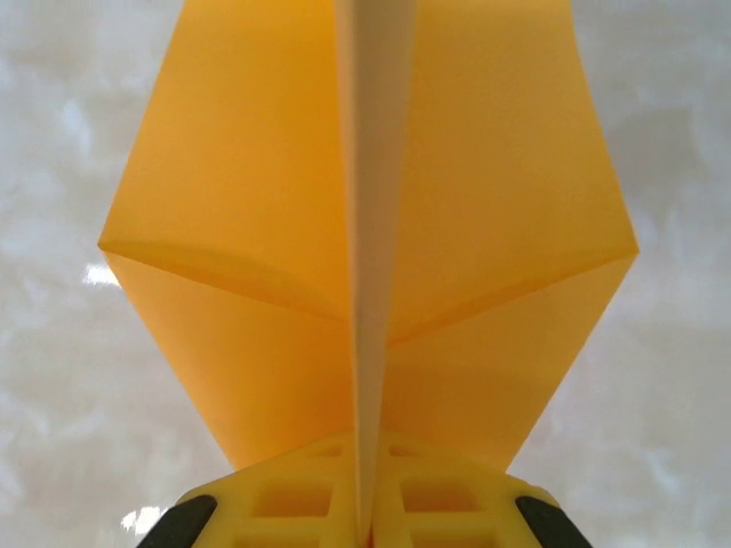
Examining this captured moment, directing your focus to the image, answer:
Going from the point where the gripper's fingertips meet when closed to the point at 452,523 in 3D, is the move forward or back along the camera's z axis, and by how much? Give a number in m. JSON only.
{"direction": "back", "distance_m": 0.036}

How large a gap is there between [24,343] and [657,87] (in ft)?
0.737

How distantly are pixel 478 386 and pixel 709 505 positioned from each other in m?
0.121

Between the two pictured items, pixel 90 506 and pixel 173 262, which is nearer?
pixel 173 262

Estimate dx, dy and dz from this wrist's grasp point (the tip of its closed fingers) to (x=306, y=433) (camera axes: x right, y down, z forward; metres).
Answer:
(-0.014, -0.002, 0.004)

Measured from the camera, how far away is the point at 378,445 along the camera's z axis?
0.262ft

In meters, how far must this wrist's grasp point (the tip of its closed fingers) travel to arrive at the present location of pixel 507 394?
0.033

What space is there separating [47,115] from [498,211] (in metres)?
0.147

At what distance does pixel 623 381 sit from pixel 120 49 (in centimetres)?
19.6

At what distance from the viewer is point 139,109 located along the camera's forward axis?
14.4cm

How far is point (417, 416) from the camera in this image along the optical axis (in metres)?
0.094

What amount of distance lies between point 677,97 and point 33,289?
21.9 centimetres

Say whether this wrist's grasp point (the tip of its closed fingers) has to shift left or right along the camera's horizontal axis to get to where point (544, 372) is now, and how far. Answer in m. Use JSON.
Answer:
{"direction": "right", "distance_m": 0.040}

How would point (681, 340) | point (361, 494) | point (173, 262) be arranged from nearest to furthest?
point (361, 494), point (173, 262), point (681, 340)

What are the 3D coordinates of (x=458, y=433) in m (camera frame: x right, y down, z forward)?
(0.020, 0.034, 0.098)

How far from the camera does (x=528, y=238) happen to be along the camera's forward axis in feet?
0.314

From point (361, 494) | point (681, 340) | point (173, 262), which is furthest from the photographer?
point (681, 340)

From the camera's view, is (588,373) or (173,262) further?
(588,373)

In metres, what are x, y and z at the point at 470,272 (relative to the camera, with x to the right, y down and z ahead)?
(0.021, -0.001, 0.092)

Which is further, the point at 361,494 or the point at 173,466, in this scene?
the point at 173,466

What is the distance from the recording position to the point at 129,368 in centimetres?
15.4

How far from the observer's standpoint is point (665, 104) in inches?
5.40

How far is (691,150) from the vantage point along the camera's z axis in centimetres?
13.8

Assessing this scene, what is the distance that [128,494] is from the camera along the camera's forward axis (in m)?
0.160

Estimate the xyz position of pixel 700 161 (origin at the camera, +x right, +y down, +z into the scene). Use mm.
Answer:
(104, -37, 139)

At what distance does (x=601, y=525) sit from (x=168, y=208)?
0.169 meters

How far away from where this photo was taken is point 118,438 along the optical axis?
6.19 inches
